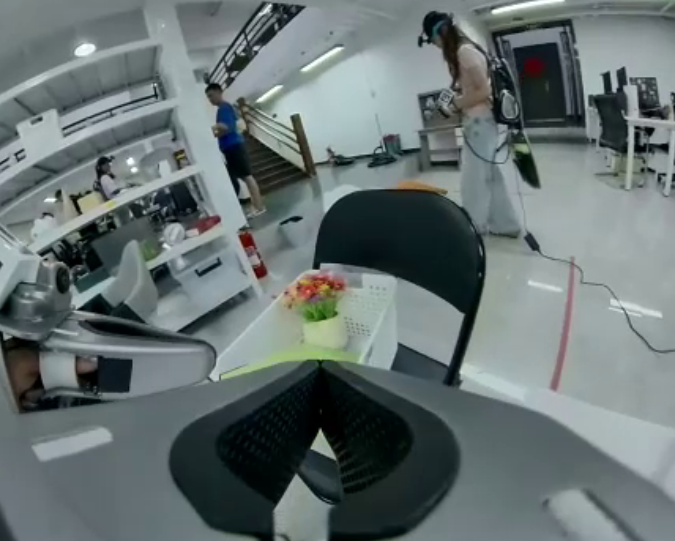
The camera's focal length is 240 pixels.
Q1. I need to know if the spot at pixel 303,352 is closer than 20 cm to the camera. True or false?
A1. False

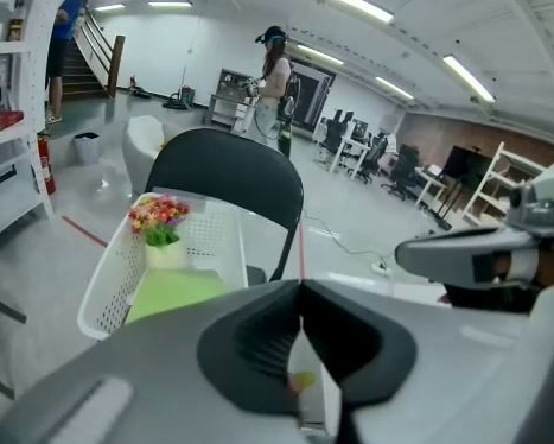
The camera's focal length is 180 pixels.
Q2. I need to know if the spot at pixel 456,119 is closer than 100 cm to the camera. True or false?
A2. False

